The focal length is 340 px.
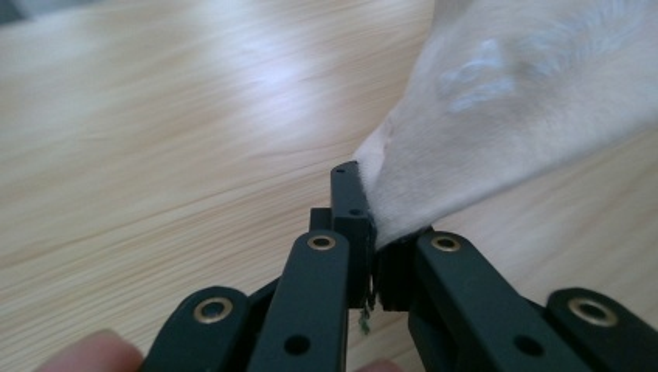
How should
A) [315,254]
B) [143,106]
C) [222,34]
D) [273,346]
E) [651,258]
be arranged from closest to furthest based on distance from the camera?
[273,346] < [315,254] < [651,258] < [143,106] < [222,34]

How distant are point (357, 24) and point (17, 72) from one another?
235 mm

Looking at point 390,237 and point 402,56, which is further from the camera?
point 402,56

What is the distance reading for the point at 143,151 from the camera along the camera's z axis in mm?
173

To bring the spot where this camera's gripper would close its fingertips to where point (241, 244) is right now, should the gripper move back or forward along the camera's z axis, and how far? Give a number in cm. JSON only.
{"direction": "forward", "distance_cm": 2.4}

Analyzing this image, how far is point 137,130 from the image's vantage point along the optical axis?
18.3cm

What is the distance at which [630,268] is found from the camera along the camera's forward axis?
0.398 ft

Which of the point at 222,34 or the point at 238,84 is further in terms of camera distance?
the point at 222,34

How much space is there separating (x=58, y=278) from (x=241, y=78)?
139mm

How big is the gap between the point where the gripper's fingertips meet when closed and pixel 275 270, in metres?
0.043

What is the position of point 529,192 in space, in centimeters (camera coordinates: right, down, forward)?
(8.7, 0.3, 14.4)

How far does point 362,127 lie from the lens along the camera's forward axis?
0.572 ft

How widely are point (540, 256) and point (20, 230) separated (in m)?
0.217

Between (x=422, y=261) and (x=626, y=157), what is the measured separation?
0.482 feet

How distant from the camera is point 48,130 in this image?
0.612 feet

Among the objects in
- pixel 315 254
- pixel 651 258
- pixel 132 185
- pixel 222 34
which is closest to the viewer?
pixel 315 254

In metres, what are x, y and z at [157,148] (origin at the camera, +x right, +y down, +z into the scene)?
(-0.088, -0.019, 0.173)

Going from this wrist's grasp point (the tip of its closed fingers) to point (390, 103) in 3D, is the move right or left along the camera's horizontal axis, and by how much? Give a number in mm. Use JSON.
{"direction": "right", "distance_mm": 24}

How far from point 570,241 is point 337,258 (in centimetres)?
11.2

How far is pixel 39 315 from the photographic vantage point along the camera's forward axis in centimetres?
12.3

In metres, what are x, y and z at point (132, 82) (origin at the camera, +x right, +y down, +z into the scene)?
(-0.123, -0.065, 0.211)

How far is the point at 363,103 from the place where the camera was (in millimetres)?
186

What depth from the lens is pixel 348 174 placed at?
3.99 inches

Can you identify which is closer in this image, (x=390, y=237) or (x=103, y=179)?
(x=390, y=237)

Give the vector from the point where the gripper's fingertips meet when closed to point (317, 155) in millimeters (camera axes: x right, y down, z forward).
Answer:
(-16, -21, 51)

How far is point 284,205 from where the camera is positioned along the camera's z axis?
0.147m
